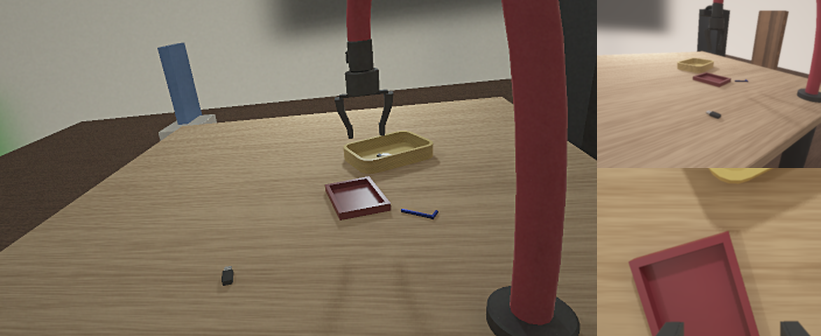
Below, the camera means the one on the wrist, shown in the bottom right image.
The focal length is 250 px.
**How far from the camera would you say the surface at (617, 289) is?
a: 6.3 in
b: 10.7 in
c: 3.7 in
d: 2.2 in**
b: 10.7 in

**I'd like the distance from the camera to the tray at pixel (700, 304).
a: 6.9 in
b: 4.5 in
c: 3.0 in
d: 10.5 in**
d: 10.5 in

**What depth does the camera see the surface at (612, 210) at?
a: 4.5 in
b: 6.7 in
c: 10.1 in
d: 15.3 in**
c: 10.1 in

**Please determine how far apart the tray at pixel (700, 304) and the surface at (740, 200) are.
a: 4.4 in
b: 14.6 in
c: 8.0 in
d: 2.4 in**
a: 4.4 in

**Tell me how far it is between the surface at (769, 271) and the surface at (612, 210).
a: 6.6 in
b: 11.4 in**
a: 6.6 in

**How far off is the surface at (612, 323) from whoever took this picture?
a: 5.6 in
b: 21.5 in
c: 11.0 in
d: 42.1 in**
c: 11.0 in

**how far away is the surface at (725, 278) from the camera in this shot
a: 16.1 in
b: 10.2 in**
b: 10.2 in

**At what distance from the camera does the surface at (672, 244) appear?
a: 7.2 in
b: 10.2 in
c: 14.5 in
d: 5.1 in**
b: 10.2 in

